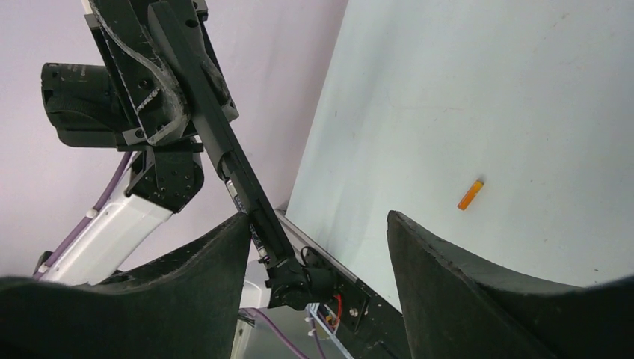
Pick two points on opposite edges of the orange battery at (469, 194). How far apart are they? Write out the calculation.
Actual size ~ 4.5 cm
Edges: (459, 209), (480, 181)
Size in the image = sqrt((480 - 459)**2 + (209 - 181)**2) = 35 px
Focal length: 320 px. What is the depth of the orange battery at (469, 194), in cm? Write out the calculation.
Distance from the camera = focal length * actual size / size in the image = 320 * 4.5 / 35 = 41.1 cm
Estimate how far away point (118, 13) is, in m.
0.19
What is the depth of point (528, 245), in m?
0.35
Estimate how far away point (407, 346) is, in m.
0.46
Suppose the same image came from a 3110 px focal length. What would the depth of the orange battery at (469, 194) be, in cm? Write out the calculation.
Distance from the camera = focal length * actual size / size in the image = 3110 * 4.5 / 35 = 399.9 cm
